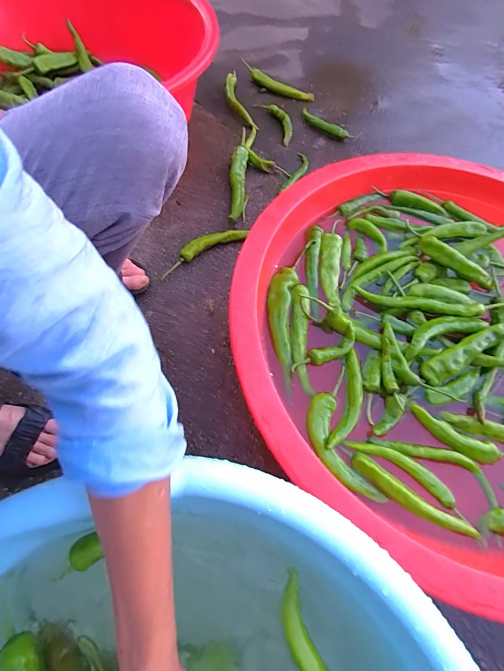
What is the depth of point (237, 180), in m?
0.779
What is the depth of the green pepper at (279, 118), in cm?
92.9
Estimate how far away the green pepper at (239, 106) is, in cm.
92.1
